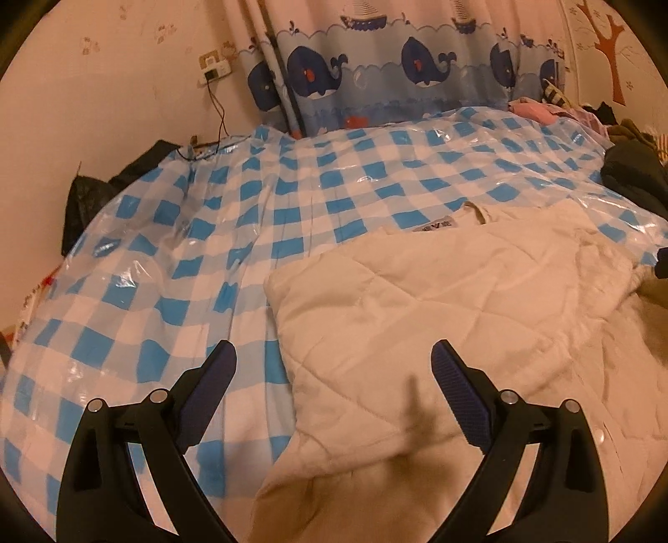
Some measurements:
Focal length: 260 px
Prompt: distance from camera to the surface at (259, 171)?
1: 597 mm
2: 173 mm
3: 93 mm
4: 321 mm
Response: 1

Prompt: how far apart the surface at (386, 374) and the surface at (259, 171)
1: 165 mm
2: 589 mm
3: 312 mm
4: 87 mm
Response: 2

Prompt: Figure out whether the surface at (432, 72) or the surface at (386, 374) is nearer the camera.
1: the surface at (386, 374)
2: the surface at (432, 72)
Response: 1

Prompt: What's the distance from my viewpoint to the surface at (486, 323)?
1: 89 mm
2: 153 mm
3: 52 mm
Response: 2

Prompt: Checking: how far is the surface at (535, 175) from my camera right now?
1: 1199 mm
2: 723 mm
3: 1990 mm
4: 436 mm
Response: 4

